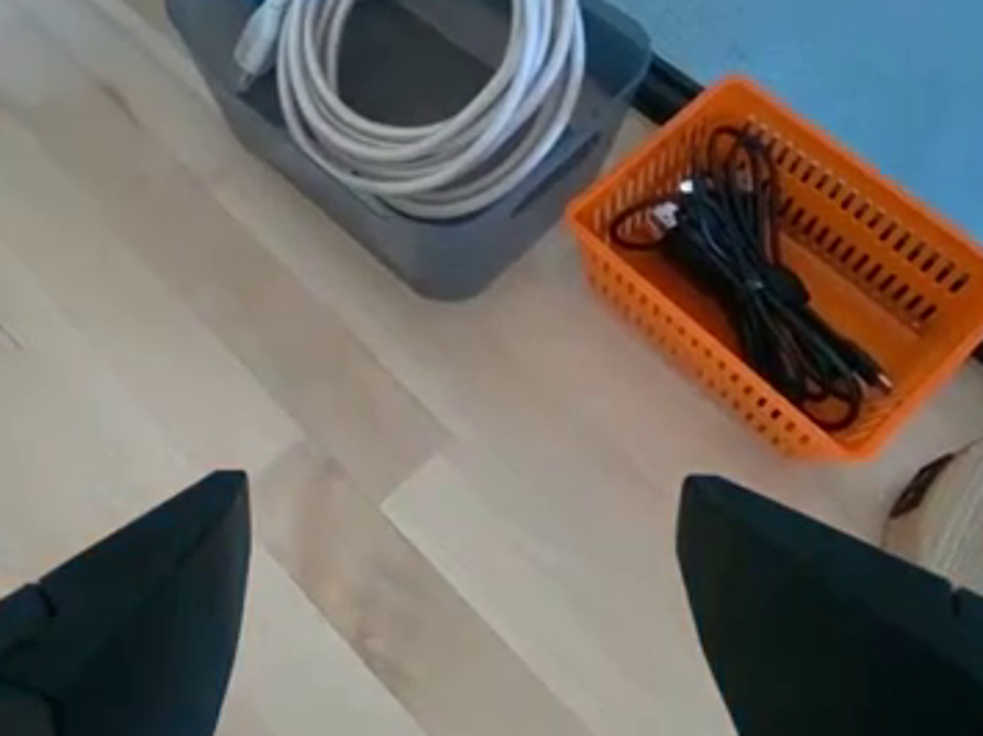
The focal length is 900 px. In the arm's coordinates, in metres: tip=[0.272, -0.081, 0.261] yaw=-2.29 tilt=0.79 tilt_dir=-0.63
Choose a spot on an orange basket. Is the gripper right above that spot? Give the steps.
Orange basket: at (801, 267)
Spot straight below the gripper: (481, 689)
Error right in the image ≈ 0.159 m
Error up in the image ≈ 0.186 m
Image right, in the arm's axes = (cos(yaw), sin(yaw)) = (cos(-2.29), sin(-2.29)) = (-0.659, -0.752)
Image up, in the arm's axes = (-sin(yaw), cos(yaw)) = (0.752, -0.659)
Move = error right * image right + error up * image up = 0.159 * (-0.659, -0.752) + 0.186 * (0.752, -0.659) = (0.035, -0.242) m
New position = tip + move = (0.272, -0.081) + (0.035, -0.242) = (0.307, -0.323) m
Length of the move = sqrt(0.035^2 + (-0.242)^2) = 0.245 m
Lined up (within 0.02 m)? 0.245 >= 0.02, so no
